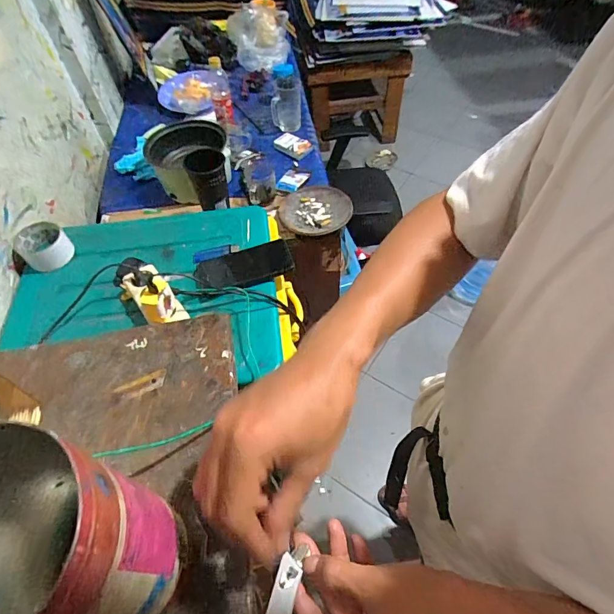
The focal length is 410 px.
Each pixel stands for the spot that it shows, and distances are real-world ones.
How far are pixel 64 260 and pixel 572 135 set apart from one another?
798 millimetres

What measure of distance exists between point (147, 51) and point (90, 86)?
373 mm

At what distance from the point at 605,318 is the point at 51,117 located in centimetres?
113.7

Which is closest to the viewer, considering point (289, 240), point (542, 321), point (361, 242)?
point (542, 321)

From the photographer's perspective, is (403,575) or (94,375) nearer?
(403,575)

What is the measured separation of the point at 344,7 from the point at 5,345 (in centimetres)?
199.7

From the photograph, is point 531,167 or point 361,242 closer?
point 531,167

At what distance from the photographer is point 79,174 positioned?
1050 mm

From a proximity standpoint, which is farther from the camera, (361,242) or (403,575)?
(361,242)

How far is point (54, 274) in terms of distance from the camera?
0.759 meters

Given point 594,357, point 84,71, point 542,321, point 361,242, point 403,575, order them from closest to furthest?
point 594,357, point 542,321, point 403,575, point 84,71, point 361,242

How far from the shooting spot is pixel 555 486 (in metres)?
0.253

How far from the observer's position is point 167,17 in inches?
54.70

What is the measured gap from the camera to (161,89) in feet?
4.231

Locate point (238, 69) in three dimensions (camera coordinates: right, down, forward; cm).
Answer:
(-22.5, -78.3, 137.0)

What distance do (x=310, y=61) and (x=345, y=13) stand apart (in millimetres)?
301

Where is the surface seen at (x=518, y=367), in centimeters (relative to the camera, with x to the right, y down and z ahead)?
(14.3, 4.1, 27.0)

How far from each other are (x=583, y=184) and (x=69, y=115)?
1.167 m

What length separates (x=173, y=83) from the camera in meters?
1.294

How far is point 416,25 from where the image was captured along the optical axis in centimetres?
192.4

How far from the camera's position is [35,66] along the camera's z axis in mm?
907

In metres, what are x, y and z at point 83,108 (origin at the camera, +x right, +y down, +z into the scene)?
(-0.587, -0.522, 1.103)

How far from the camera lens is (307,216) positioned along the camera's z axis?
0.985 metres
